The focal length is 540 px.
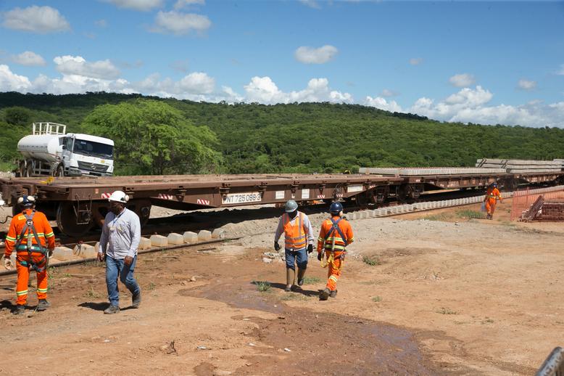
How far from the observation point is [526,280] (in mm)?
9688

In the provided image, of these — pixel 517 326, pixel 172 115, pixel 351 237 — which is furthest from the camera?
pixel 172 115

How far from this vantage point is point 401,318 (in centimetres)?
748

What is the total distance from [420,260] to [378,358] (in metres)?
5.88

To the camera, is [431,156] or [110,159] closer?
[110,159]

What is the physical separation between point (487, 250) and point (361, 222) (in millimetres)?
4461

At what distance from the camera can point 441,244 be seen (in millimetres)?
13484

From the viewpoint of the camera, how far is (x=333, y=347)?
6.03 meters

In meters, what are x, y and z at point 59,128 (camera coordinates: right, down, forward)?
(-11.99, -3.23, 29.11)

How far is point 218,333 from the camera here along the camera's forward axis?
619 cm

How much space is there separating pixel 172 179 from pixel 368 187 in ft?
27.8

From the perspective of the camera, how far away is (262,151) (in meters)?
64.9

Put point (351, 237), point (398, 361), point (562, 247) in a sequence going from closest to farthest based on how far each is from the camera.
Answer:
point (398, 361)
point (351, 237)
point (562, 247)

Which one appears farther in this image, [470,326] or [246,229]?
[246,229]

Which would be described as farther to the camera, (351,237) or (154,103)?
(154,103)

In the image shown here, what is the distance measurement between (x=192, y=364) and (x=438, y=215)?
17.2 m

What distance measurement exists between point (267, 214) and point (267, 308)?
10522 millimetres

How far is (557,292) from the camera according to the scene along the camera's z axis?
8.72 meters

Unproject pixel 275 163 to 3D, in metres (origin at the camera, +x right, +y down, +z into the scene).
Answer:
(-0.75, -2.63, 58.41)

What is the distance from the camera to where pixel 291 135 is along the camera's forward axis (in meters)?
73.2

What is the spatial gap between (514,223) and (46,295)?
1592 centimetres

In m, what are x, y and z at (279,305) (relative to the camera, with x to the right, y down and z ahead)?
(-0.04, 1.74, 8.01)

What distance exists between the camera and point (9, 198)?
11672 millimetres
